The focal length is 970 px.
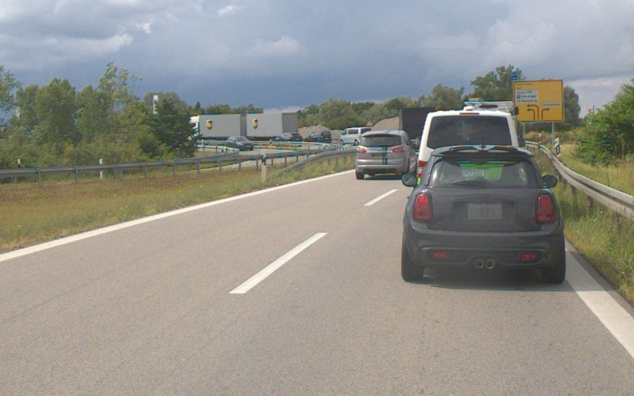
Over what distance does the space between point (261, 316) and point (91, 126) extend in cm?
7291

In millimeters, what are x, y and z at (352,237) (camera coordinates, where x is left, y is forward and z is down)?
(-549, 14843, 573)

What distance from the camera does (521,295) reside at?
9.40 meters

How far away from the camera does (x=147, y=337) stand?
7577mm

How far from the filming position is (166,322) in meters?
8.17

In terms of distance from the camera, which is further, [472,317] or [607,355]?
[472,317]

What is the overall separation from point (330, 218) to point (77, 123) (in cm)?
6426

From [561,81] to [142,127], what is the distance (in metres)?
34.3

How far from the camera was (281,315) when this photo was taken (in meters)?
8.45

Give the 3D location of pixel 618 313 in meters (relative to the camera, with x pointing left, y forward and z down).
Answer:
(-2.63, 8.40, 0.96)

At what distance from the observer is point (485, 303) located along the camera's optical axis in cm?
904

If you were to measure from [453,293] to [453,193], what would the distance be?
984 millimetres

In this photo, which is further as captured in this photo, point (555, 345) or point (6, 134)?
point (6, 134)

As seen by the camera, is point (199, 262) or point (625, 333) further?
point (199, 262)

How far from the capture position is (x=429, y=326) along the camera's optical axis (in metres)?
7.85

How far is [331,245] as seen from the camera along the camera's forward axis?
1377 cm

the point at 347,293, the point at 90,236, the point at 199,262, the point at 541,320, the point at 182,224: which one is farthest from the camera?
the point at 182,224

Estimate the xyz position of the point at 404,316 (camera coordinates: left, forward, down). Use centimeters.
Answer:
(-75, 831, 96)

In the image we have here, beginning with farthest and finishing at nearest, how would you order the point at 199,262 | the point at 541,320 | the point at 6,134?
the point at 6,134 > the point at 199,262 > the point at 541,320

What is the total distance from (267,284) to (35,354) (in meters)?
3.49

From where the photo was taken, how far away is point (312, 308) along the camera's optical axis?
881cm

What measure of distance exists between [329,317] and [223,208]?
490 inches

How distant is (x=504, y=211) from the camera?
390 inches
